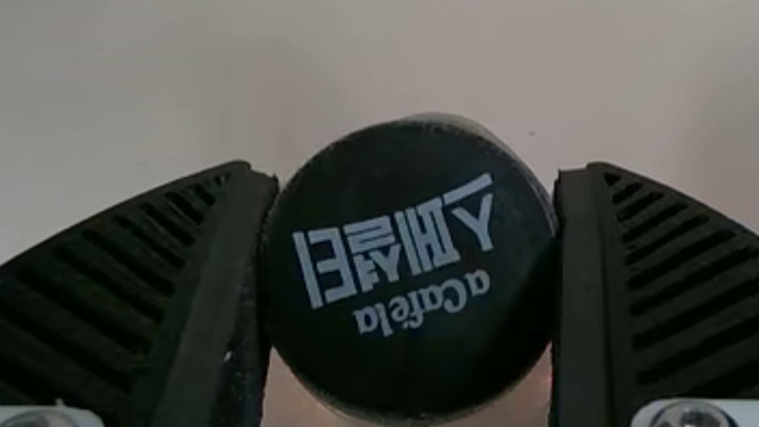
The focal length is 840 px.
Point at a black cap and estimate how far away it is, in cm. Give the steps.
Position in the image: (412, 231)
Endpoints: (409, 119), (409, 419)
Size in pixels = 419 − 119 = 300 px
True size ≈ 3.8 cm
Distance = focal length × true size ÷ size in pixels = 840 × 3.8 ÷ 300 = 10.6 cm
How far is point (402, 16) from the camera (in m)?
0.31
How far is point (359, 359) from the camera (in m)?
0.10
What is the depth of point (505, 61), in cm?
30.3
